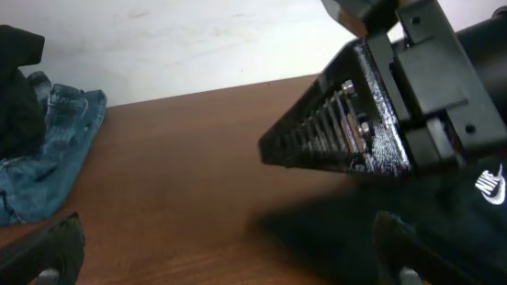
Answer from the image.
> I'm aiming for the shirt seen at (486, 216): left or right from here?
right
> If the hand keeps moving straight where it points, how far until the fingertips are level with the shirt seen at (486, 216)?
roughly 0.151 meters
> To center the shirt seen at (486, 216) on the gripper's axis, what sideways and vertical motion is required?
0.255 meters to the right, 0.142 meters down
